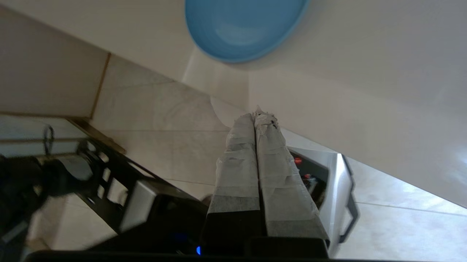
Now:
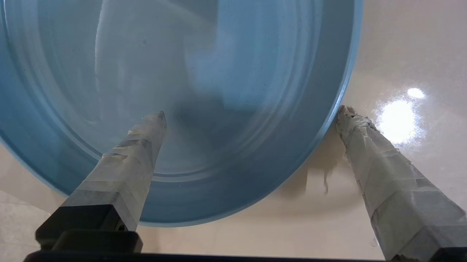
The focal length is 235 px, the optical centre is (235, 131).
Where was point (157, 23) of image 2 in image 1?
out of view
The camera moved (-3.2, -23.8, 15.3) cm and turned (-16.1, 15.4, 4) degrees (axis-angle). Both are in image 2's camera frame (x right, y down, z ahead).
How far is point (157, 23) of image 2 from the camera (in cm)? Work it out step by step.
Same point in image 1: out of view, so can't triangulate
Depth ≈ 13.7 cm
